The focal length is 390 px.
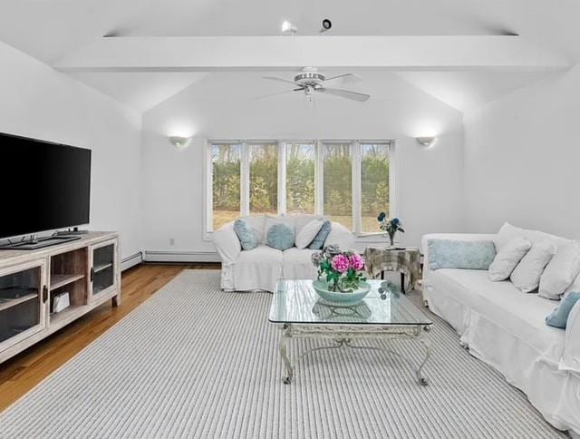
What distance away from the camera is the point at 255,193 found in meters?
6.66

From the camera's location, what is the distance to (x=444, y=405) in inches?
86.4

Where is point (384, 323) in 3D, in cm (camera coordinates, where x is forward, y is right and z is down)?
(241, 58, 64)

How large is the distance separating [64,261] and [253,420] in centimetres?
244

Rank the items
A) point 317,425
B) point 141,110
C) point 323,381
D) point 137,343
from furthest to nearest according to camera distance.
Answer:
point 141,110 → point 137,343 → point 323,381 → point 317,425

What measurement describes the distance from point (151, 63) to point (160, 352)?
2.70 meters

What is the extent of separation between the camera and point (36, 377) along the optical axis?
2.53 metres

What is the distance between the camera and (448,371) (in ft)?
8.62

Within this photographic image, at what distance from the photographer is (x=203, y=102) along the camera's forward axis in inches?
255

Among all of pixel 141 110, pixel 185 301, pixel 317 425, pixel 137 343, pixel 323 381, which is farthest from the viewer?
pixel 141 110

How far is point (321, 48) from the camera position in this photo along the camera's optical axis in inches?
150

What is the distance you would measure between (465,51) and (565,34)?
2.71 ft

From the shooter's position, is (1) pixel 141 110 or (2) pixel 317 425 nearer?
(2) pixel 317 425

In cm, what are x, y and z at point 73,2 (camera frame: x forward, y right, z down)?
(328, -180, -181)

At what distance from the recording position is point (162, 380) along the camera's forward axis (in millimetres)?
2494

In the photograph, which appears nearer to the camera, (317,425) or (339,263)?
(317,425)

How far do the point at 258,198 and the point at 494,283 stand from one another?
13.8ft

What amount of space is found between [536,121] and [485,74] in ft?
2.92

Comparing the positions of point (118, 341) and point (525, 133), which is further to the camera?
point (525, 133)

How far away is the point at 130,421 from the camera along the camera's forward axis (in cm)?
204

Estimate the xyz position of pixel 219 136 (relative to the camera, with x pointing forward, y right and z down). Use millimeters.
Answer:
(6543, -1169, -1380)

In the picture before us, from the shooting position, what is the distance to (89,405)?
7.15ft

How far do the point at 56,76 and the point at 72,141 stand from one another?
0.71 meters
